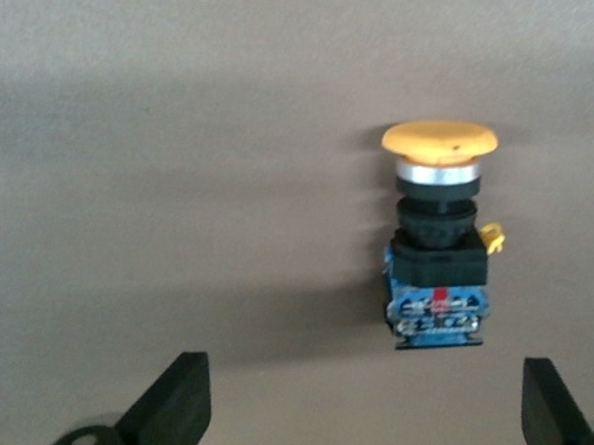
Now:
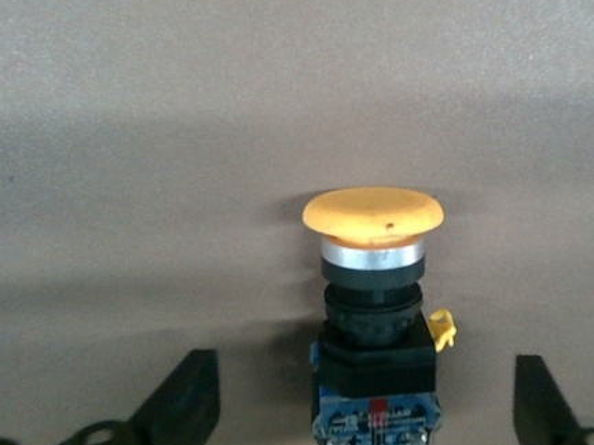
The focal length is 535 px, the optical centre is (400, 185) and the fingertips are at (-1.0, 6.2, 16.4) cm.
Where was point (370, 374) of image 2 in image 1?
[434, 270]
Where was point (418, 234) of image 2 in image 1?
[478, 155]
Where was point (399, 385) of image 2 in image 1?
[457, 279]
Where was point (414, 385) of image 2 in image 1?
[469, 280]
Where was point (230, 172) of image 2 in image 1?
[316, 109]
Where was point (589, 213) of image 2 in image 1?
out of view
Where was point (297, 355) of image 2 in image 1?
[372, 258]
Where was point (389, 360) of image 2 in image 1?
[450, 259]
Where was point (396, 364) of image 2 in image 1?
[456, 262]
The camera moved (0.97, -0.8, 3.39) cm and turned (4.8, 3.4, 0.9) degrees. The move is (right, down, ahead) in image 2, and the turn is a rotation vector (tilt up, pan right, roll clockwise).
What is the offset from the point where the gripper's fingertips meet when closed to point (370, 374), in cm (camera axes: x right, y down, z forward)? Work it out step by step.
Same point in image 1: (434, 270)
Lens distortion: small
Corrected for the turn = (434, 270) rotated by (-4.8, -3.4, -0.9) degrees = (404, 316)
Disparity in y = 316 - 374 = -58 px
Pixels from centre = 316 - 185 = 131 px
Depth = (focal length * move down - pixels from centre * move ahead) / disparity = (535 * (-0.8) - 131 * 3.39) / (-58) = (-428 - 444.09) / (-58) = -872.09 / (-58) = 15.0 cm
Right of the camera = (x - centre x) * depth / focal length = (370 - 400) * 15.0 / 535 = -0.8 cm
Down from the camera = (y - centre y) * depth / focal length = (374 - 185) * 15.0 / 535 = 5.3 cm
From the fingertips = (right, down, depth) - fingertips = (-0.8, 5.3, 15.0) - (-1.0, 6.2, 16.4) = (0.2, -0.9, -1.4) cm
Between the fingers? maybe
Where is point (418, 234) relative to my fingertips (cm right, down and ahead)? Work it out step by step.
Same point in image 1: (478, 155)
Lens distortion: small
Corrected for the turn = (478, 155) rotated by (-4.8, -3.4, -0.9) degrees = (446, 199)
Disparity in y = 199 - 234 = -35 px
Pixels from centre = 199 - 185 = 14 px
Depth = (focal length * move down - pixels from centre * move ahead) / disparity = (535 * (-0.8) - 14 * 3.39) / (-35) = (-428 - 47.46) / (-35) = -475.46 / (-35) = 13.6 cm
Right of the camera = (x - centre x) * depth / focal length = (418 - 400) * 13.6 / 535 = 0.5 cm
Down from the camera = (y - centre y) * depth / focal length = (234 - 185) * 13.6 / 535 = 1.2 cm
From the fingertips = (right, down, depth) - fingertips = (0.5, 1.2, 13.6) - (-1.0, 6.2, 16.4) = (1.5, -5.0, -2.8) cm
Between the fingers? no
